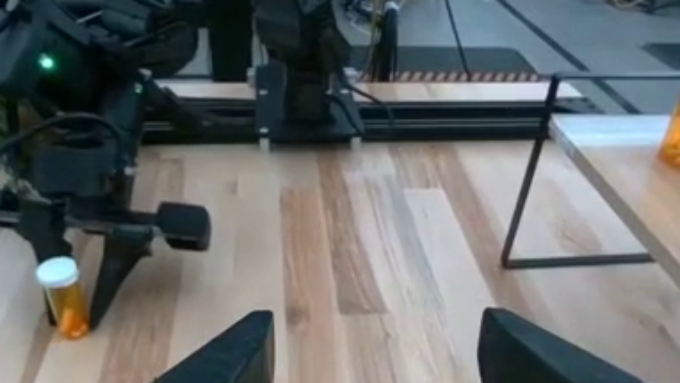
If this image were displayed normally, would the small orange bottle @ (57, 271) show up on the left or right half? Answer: left
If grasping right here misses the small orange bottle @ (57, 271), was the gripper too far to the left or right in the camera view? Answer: right
